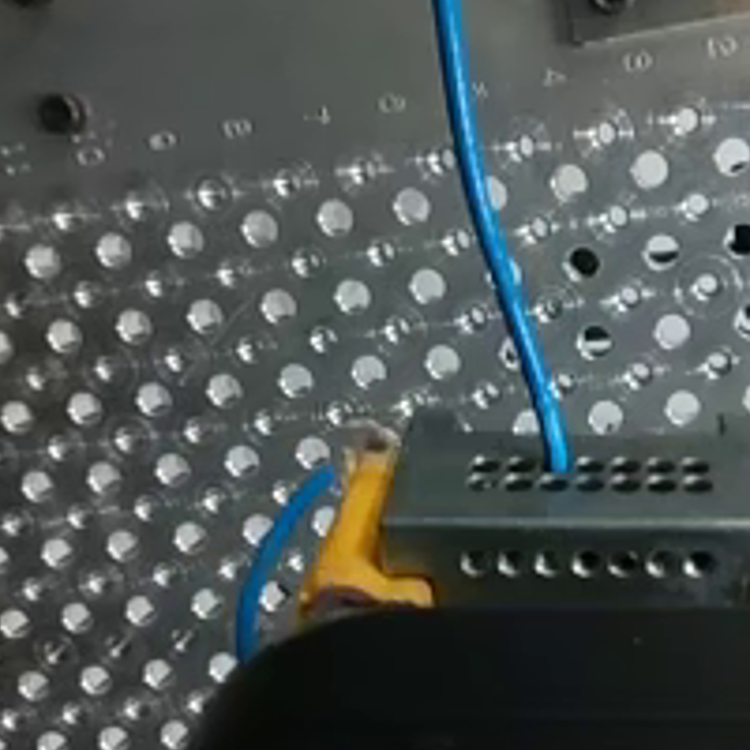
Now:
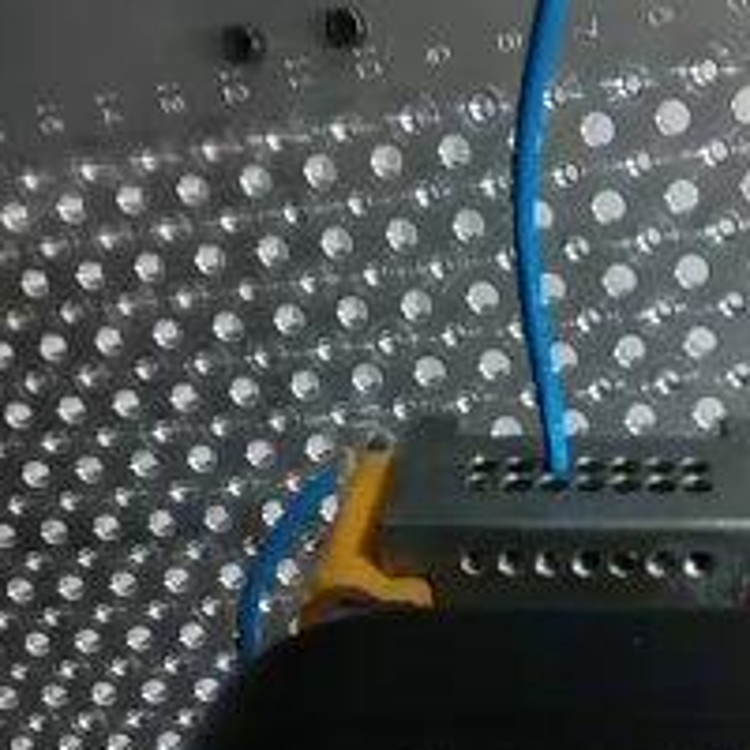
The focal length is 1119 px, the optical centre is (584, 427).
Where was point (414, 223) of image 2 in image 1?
[149, 315]
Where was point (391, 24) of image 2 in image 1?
[111, 110]
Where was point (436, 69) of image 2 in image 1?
[162, 155]
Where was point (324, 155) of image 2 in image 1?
[48, 246]
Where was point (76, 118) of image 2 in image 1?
out of view
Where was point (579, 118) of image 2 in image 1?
[316, 207]
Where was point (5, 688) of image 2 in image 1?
out of view
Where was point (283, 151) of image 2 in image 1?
[3, 242]
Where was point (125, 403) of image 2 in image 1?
out of view
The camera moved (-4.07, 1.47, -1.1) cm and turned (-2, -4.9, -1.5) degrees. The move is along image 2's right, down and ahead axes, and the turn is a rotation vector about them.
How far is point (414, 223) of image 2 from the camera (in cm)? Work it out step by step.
In image 1: (149, 315)
Lens distortion: small
Without the rotation = (149, 315) rotated by (2, 4.9, 1.5) degrees = (258, 269)
Parallax in x = 258 - 414 = -156 px
Pixels from centre = 258 - 584 = -326 px
Depth = (focal length × move right - pixels from centre × move ahead) / parallax = (1119 × (-4.07) - (-326) × (-1.1)) / (-156) = (-4554.33 - 358.6) / (-156) = -4912.93 / (-156) = 31.5 cm
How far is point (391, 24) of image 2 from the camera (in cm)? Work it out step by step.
In image 1: (111, 110)
Lens distortion: small
Without the rotation = (111, 110) rotated by (2, 4.9, 1.5) degrees = (224, 67)
Parallax in x = 224 - 391 = -167 px
Pixels from centre = 224 - 584 = -360 px
Depth = (focal length × move right - pixels from centre × move ahead) / parallax = (1119 × (-4.07) - (-360) × (-1.1)) / (-167) = (-4554.33 - 396) / (-167) = -4950.33 / (-167) = 29.6 cm
